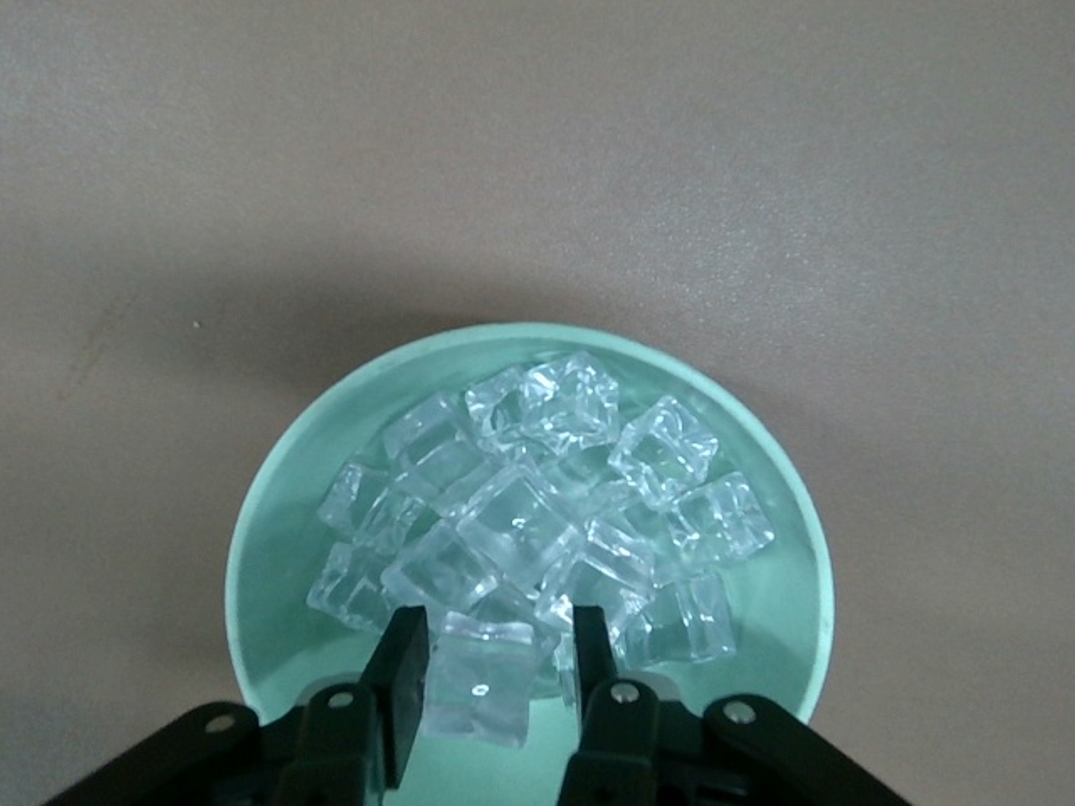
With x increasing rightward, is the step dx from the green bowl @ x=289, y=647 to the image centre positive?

Yes

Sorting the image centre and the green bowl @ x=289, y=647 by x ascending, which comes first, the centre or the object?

The object

